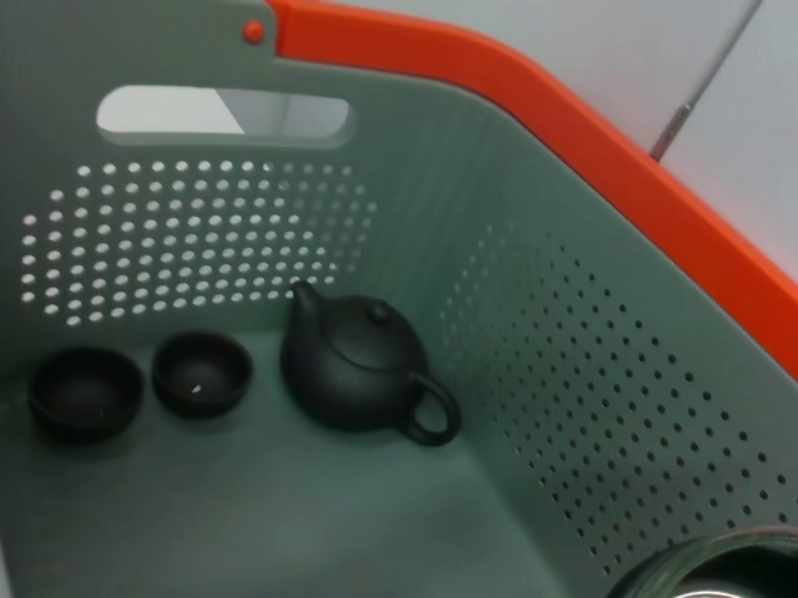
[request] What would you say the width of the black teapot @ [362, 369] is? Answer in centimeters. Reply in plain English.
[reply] The black teapot @ [362, 369] is roughly 8.5cm across.
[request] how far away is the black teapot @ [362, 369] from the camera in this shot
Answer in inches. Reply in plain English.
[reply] In camera coordinates, the black teapot @ [362, 369] has a depth of 15.2in.
